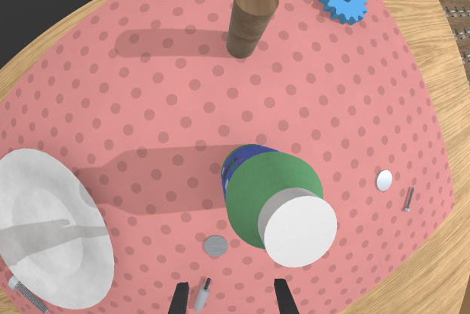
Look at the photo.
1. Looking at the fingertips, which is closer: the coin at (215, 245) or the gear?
the coin
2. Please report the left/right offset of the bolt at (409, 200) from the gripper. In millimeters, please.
right: 211 mm
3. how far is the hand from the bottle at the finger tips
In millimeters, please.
49 mm
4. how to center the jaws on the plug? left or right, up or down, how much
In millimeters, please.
left: 26 mm and down: 109 mm
